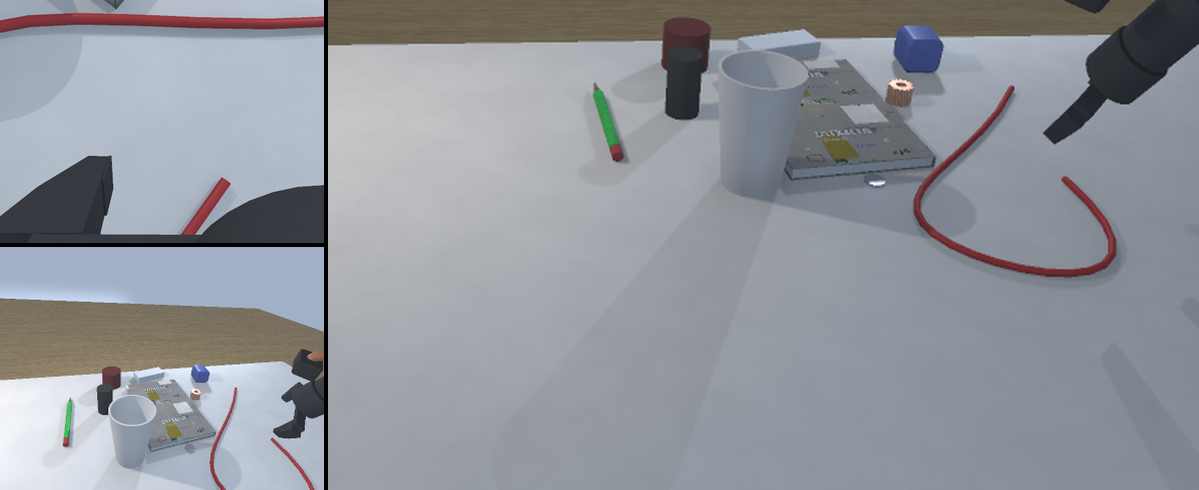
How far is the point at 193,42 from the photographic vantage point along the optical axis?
0.208 meters

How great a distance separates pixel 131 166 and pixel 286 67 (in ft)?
0.398

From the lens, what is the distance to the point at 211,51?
209 mm

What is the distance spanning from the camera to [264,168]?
20.5cm

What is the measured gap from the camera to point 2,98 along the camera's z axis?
0.188m

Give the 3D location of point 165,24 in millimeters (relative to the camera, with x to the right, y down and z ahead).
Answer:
(2, -60, 202)

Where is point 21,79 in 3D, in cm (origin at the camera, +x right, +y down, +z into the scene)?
(-8.3, -2.5, 19.1)

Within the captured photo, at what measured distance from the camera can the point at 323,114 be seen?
8.46 inches

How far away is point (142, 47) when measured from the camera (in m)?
0.203

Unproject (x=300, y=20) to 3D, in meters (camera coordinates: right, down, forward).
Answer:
(0.091, -0.067, 0.213)

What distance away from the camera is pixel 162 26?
0.206 metres

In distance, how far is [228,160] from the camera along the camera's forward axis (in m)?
0.203

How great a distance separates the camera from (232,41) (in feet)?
0.694
